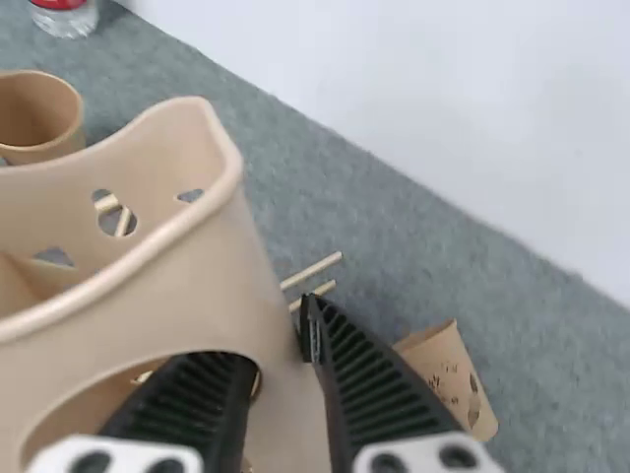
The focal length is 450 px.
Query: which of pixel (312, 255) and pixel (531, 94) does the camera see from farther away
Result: Pixel (312, 255), it's more distant.
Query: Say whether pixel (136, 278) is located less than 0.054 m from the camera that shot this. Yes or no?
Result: no
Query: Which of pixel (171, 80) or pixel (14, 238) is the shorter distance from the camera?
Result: I'd say pixel (14, 238).
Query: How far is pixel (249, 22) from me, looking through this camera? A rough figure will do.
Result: 0.47 m.
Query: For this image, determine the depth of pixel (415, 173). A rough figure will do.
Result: Close to 0.50 m.
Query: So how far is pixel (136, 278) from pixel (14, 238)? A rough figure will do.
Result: Best guess: 0.10 m.
